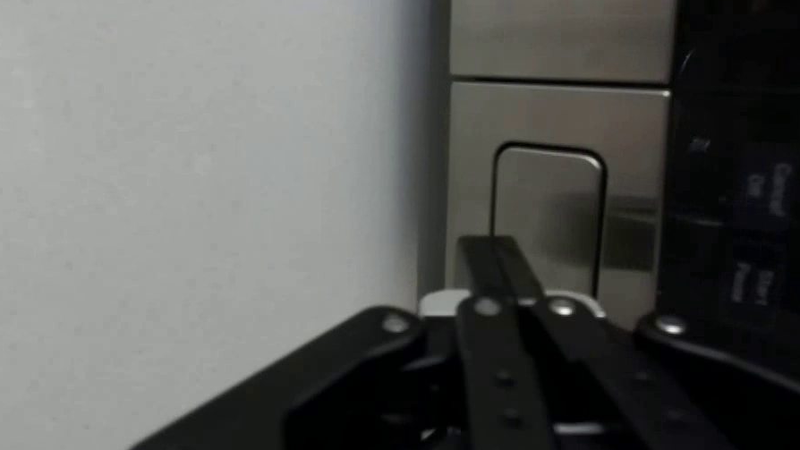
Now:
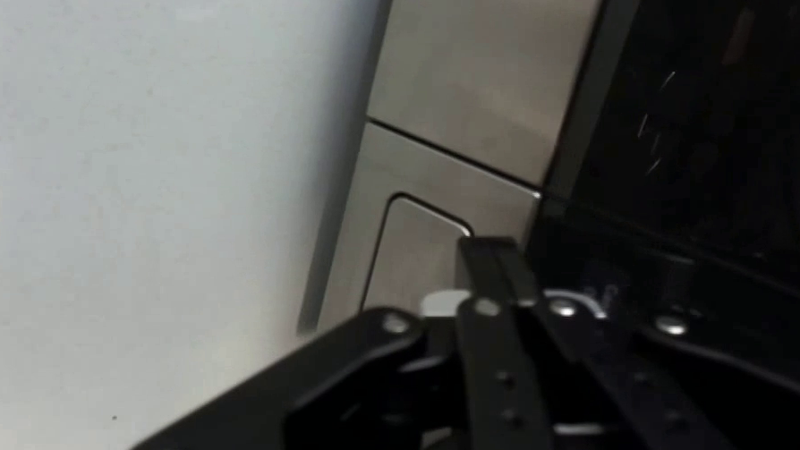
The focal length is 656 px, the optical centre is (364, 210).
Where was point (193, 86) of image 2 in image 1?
[273, 75]
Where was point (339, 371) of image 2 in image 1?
on the gripper
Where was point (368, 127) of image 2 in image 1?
[454, 87]
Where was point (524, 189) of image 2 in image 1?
[650, 91]
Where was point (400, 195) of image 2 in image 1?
[507, 146]
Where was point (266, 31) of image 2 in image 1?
[330, 10]
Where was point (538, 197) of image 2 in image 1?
[667, 95]
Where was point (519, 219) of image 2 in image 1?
[653, 128]
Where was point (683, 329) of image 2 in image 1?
on the gripper
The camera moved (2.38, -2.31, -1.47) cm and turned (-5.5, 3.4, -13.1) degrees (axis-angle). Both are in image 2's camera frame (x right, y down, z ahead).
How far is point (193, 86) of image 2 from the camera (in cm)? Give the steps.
Same point in image 1: (273, 75)
Lens distortion: small
Without the rotation = (273, 75) rotated by (5.5, -3.4, 13.1) degrees = (272, -16)
Parallax in y = -16 − 86 = -102 px
Pixels from centre = -16 − 210 = -226 px
Depth = (focal length × move down − pixels from centre × move ahead) / parallax = (656 × (-2.31) − (-226) × (-1.47)) / (-102) = (-1515.36 − 332.22) / (-102) = -1847.58 / (-102) = 18.1 cm
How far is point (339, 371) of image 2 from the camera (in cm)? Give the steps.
Same point in image 1: it moves with the camera, so can't triangulate
Estimated depth ≈ 10.6 cm
